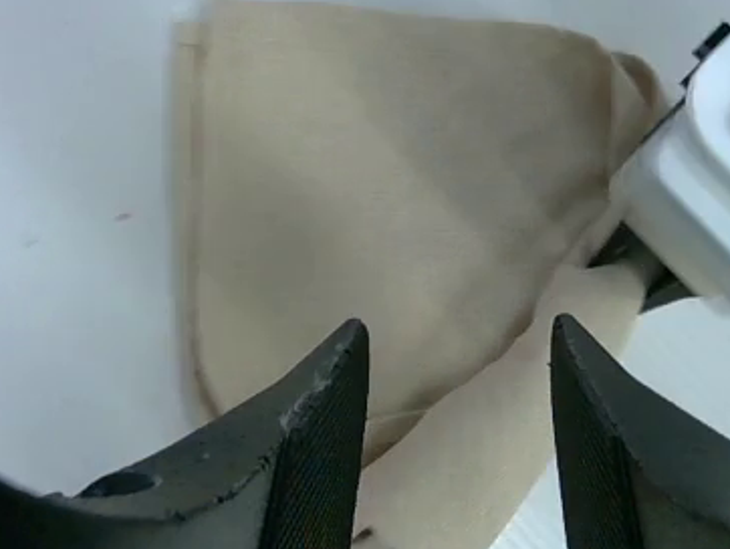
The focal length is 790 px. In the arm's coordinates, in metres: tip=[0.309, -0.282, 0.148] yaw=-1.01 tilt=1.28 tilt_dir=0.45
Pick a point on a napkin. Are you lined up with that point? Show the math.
Napkin: at (390, 233)
Going straight down, the gripper lands at: (315, 430)
Error right in the image ≈ 0.023 m
Error up in the image ≈ 0.074 m
Image right, in the arm's axes = (cos(yaw), sin(yaw)) = (cos(-1.01), sin(-1.01)) = (0.532, -0.847)
Image up, in the arm's axes = (-sin(yaw), cos(yaw)) = (0.847, 0.532)
Move = error right × image right + error up × image up = 0.023 × (0.532, -0.847) + 0.074 × (0.847, 0.532) = (0.075, 0.020) m
Target = tip + move = (0.309, -0.282) + (0.075, 0.020) = (0.384, -0.262) m
Distance to move = √(0.075² + 0.020²) = 0.078 m
Lined up (within 0.02 m)? 0.078 ≥ 0.02, so no
